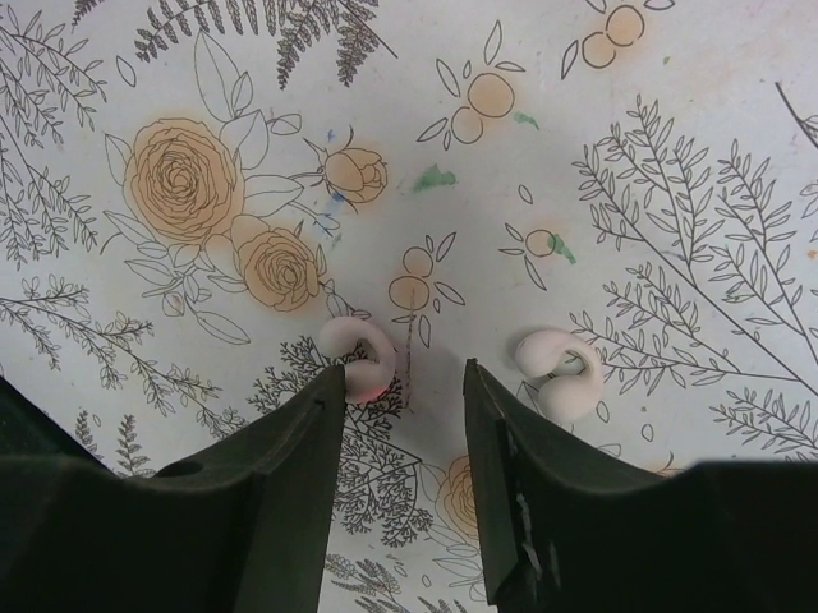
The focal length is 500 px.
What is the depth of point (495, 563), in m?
0.096
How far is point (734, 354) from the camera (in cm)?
14.5
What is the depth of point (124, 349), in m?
0.180
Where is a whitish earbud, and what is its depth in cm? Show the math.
Pixel: (367, 377)
Edge pixels: (339, 318), (381, 394)
Span in the image = sqrt((381 - 339)^2 + (394 - 318)^2) = 87 px
Real span: about 2.8 cm
Distance from the camera = focal length * real span / span in the image = 500 * 2.8 / 87 = 16.1 cm
